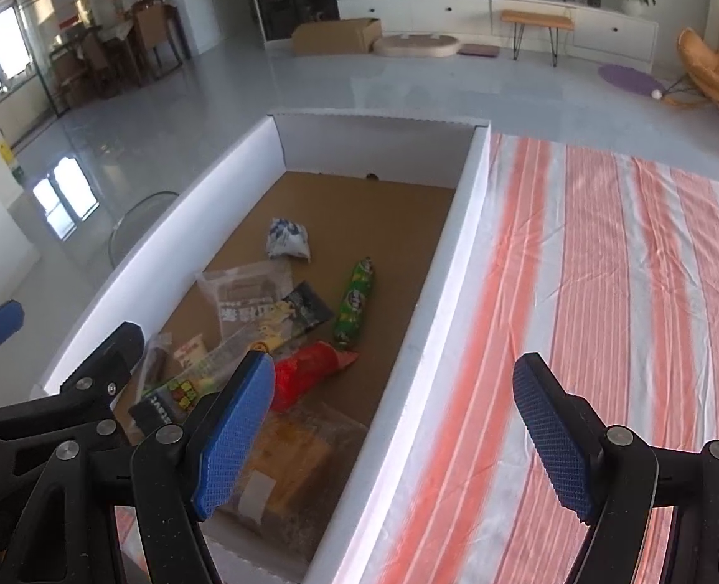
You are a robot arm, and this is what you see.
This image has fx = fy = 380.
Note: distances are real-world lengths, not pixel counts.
The vector from pixel (579, 78) to pixel (371, 299) has a length of 89.0 inches.
The vector from pixel (233, 152) to pixel (413, 524) has a length of 17.5 inches.
The vector from pixel (101, 197) to pixel (459, 57) has a length of 95.8 inches.
From the camera's viewpoint, the farther of pixel (413, 524) and pixel (371, 299) is pixel (371, 299).
In this photo, of pixel (233, 152) and pixel (579, 78), the more distant one is pixel (579, 78).
Comparing pixel (320, 279) and pixel (459, 57), the smaller distance from the camera belongs to pixel (320, 279).
